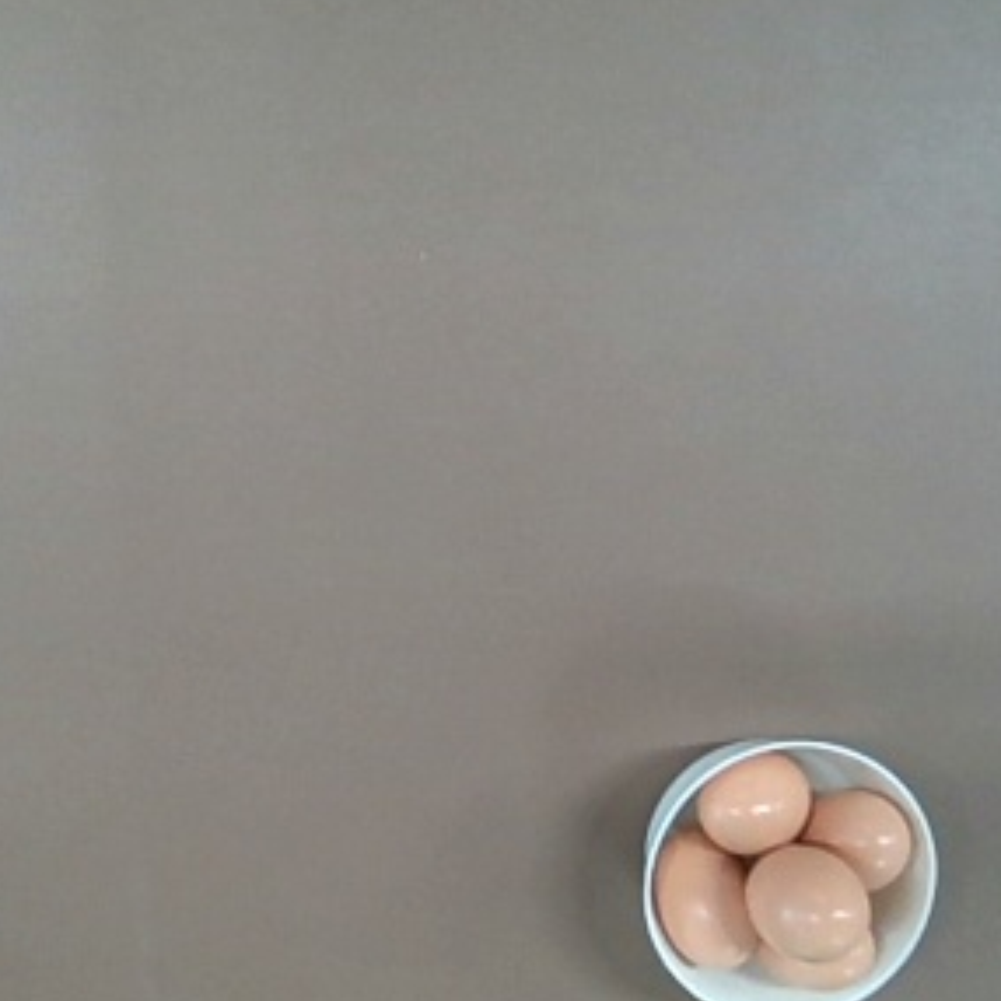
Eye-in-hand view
(1) In the real world, how long is the smooth tan egg near [698, 880] in centimeters?
Solution: 5 centimeters
(2) Camera-to-smooth tan egg near [698, 880] range in centimeters?
Solution: 54 centimeters
(3) Find the distance between the tan-brown egg near [852, 820] and the camera. [centimeters]
Solution: 54 centimeters
